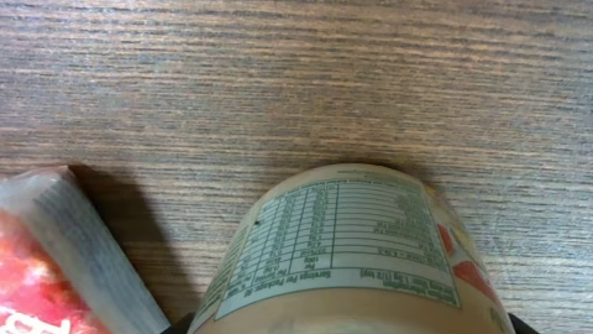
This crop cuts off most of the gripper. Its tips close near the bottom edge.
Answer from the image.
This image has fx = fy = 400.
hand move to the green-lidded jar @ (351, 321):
0 mm to the right, 30 mm up, 28 mm back.
